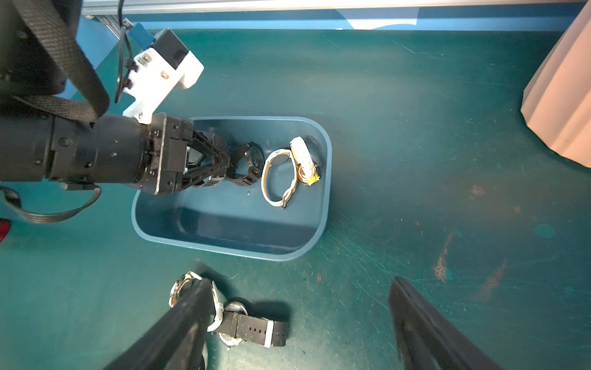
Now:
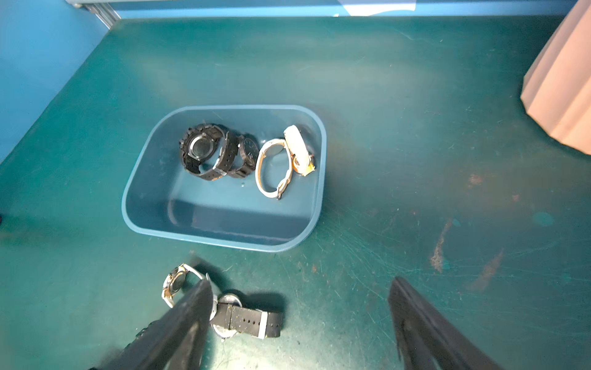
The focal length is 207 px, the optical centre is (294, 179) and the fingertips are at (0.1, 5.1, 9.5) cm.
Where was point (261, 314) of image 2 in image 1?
[267, 322]
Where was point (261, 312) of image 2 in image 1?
[267, 321]
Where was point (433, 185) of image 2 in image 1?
[436, 196]
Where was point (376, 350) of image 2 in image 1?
[381, 360]
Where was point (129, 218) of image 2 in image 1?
[138, 226]
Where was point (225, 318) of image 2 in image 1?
[231, 327]
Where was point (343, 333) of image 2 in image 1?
[348, 342]
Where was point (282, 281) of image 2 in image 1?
[287, 289]
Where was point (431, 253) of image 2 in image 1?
[435, 263]
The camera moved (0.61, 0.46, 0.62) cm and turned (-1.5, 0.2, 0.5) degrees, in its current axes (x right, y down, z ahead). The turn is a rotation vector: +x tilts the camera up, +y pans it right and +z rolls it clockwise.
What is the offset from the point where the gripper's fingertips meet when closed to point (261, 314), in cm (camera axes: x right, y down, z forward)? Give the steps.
In image 1: (267, 322)
Lens distortion: small
With the camera's turn undone = (267, 322) rotated by (1.5, -0.2, -0.5) degrees = (268, 314)
Shift in x = 268 − 261 = 7 px, too small to triangulate
Estimated depth ≈ 21.8 cm
Right of the camera ≈ -3.5 cm
Down from the camera ≈ 13.3 cm
From the fingertips = (right, down, depth) − fingertips = (-3.5, 13.3, 21.8) − (0.1, 5.1, 9.5) = (-3.6, 8.2, 12.3) cm
Between the fingers? no
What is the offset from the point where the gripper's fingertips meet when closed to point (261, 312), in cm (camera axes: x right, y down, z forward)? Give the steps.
In image 1: (267, 321)
Lens distortion: small
With the camera's turn undone = (267, 321) rotated by (1.5, -0.2, -0.5) degrees = (268, 313)
Shift in x = 268 − 261 = 7 px, too small to triangulate
Estimated depth ≈ 21.8 cm
Right of the camera ≈ -3.5 cm
Down from the camera ≈ 13.1 cm
From the fingertips = (right, down, depth) − fingertips = (-3.5, 13.1, 21.8) − (0.1, 5.1, 9.5) = (-3.6, 8.0, 12.3) cm
Between the fingers? no
